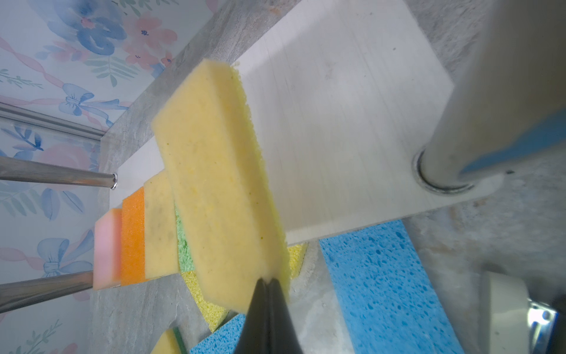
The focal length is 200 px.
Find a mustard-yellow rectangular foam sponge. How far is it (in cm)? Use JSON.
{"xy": [162, 258], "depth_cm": 23.0}
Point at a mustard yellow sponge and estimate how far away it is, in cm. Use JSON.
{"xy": [213, 319], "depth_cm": 26.5}
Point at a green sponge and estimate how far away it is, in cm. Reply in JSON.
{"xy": [183, 260], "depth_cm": 21.0}
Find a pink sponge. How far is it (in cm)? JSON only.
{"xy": [109, 225], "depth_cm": 30.5}
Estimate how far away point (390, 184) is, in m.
0.134
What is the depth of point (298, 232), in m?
0.165
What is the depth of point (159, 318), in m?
0.355
